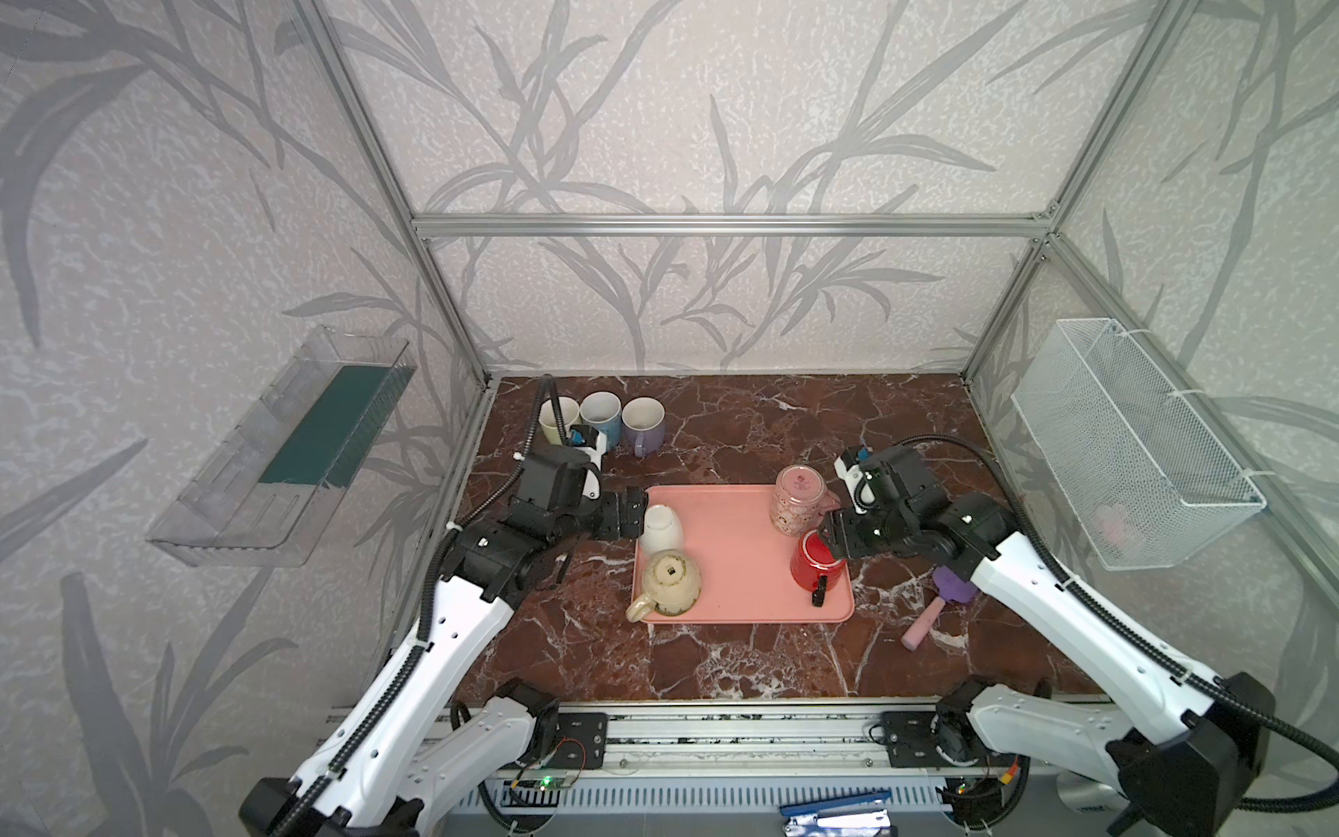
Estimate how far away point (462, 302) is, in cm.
111.4
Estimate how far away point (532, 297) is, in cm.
111.3
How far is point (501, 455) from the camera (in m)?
1.095
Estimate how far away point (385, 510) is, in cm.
92.1
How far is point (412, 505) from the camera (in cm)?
100.6
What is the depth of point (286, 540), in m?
0.547
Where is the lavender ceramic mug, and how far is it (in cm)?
(645, 418), 108.1 cm
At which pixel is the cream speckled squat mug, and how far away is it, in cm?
(672, 582), 81.6 cm
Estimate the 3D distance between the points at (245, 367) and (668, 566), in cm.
62.9
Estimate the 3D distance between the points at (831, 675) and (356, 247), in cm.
104.0
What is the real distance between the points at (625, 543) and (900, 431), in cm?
64.1
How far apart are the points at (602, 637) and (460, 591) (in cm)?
44.4
